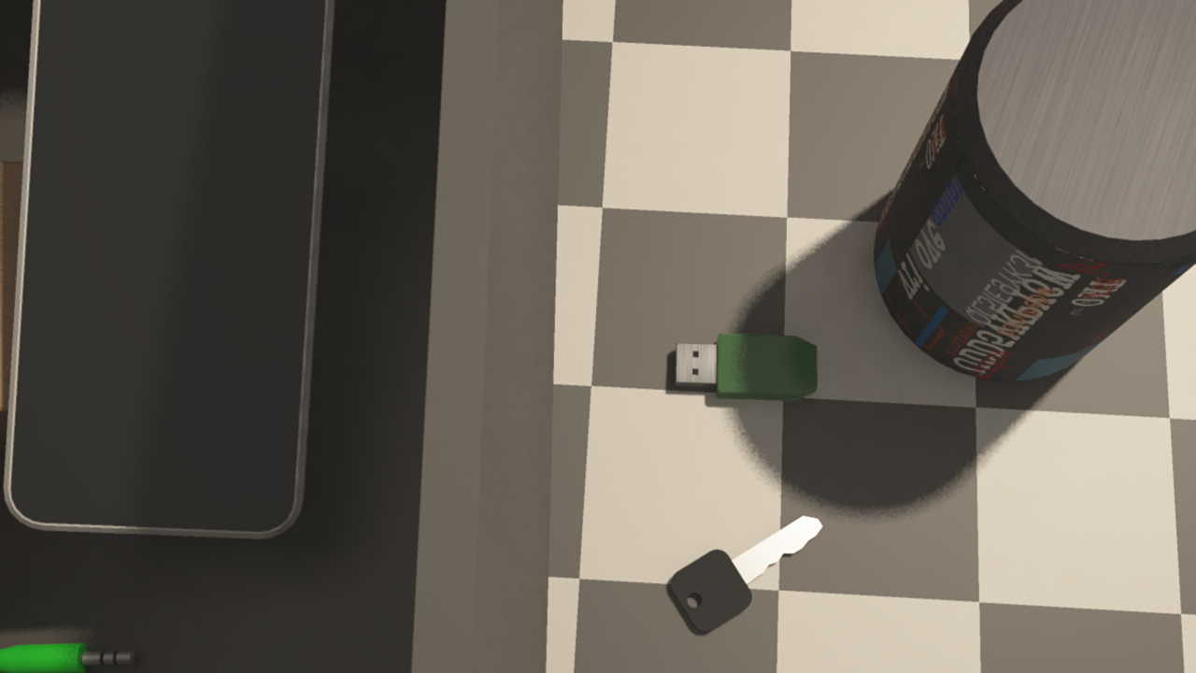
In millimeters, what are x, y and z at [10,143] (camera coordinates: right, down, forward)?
(-180, -59, 431)

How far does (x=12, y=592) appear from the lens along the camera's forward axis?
0.393 metres

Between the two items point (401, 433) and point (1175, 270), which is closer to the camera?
point (1175, 270)

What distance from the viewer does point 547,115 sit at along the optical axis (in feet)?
1.149

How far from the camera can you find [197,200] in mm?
347

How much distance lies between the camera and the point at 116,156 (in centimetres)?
34.4

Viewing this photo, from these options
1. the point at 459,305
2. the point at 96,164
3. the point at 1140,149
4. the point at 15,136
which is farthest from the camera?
the point at 15,136

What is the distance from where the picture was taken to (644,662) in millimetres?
389

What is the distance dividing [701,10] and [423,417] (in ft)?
0.513

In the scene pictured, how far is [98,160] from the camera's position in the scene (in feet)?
1.128

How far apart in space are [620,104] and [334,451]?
0.138 metres

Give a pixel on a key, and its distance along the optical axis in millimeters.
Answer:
(734, 575), 393 millimeters

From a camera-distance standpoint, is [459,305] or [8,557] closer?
[459,305]

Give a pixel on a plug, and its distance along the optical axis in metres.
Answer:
(58, 658), 0.379 metres

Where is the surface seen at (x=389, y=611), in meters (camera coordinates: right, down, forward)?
(-0.058, 0.076, 0.391)

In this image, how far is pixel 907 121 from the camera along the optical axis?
0.435 metres

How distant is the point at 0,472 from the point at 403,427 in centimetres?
11.5

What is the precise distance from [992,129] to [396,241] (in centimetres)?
18.4

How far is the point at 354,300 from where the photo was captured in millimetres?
416
